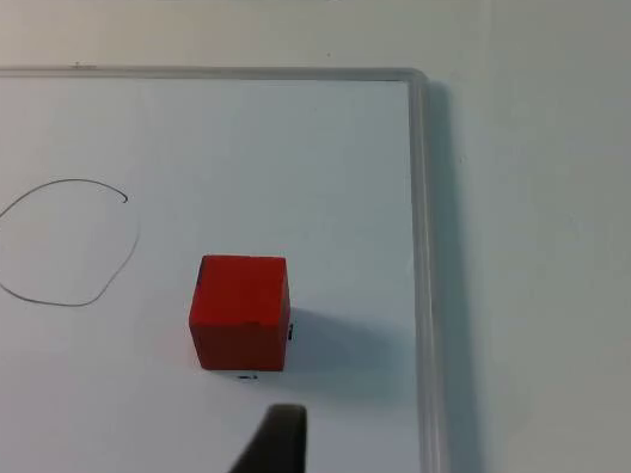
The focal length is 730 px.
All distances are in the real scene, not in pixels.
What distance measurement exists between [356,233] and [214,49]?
270mm

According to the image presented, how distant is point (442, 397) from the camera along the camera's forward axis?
419mm

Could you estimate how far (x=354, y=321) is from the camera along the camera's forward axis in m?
0.45

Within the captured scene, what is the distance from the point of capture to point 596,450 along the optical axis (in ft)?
1.29

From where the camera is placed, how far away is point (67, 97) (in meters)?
0.62

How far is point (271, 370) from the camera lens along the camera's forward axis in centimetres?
42.9

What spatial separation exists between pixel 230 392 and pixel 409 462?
0.362 ft

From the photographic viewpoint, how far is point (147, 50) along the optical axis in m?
0.68

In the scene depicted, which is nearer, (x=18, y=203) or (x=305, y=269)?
(x=305, y=269)

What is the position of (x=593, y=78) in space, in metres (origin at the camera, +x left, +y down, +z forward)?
(-0.237, -0.135, 0.625)

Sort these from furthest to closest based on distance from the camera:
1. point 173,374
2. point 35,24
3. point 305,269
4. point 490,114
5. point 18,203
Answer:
point 35,24, point 490,114, point 18,203, point 305,269, point 173,374

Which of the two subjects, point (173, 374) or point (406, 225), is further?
point (406, 225)

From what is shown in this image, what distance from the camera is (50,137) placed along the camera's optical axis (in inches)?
23.16

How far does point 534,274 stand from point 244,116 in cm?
26.5

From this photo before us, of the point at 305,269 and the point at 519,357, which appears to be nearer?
the point at 519,357

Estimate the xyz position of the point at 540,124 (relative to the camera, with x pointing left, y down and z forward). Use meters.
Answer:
(-0.181, -0.090, 0.587)

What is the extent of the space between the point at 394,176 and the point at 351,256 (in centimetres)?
8.6

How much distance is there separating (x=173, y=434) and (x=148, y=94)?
321 millimetres

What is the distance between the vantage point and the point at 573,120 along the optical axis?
58.8 centimetres

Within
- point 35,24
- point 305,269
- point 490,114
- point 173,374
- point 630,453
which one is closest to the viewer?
point 630,453

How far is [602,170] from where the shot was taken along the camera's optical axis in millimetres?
546

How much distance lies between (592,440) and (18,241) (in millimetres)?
390

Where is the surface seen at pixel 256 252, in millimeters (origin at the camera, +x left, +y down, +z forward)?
(40, 11, 496)
